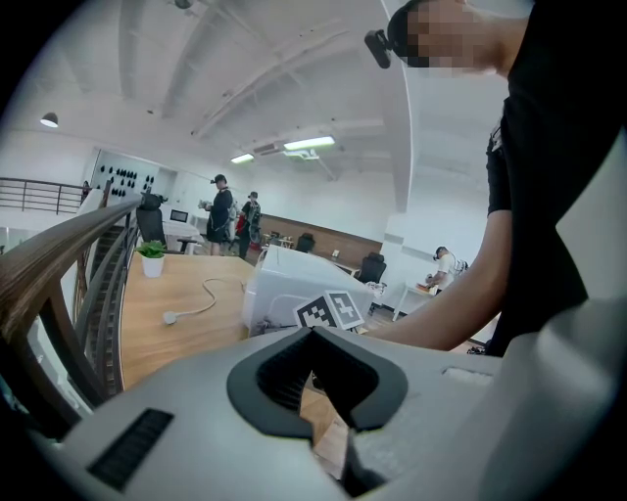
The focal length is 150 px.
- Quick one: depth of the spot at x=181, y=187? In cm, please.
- 410.4 cm
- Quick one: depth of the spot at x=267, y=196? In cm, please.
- 526.7 cm
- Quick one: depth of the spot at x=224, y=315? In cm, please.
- 47.1 cm
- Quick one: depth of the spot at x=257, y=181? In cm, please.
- 562.1 cm
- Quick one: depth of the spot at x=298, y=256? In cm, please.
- 58.7 cm
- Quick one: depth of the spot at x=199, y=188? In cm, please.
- 456.4 cm
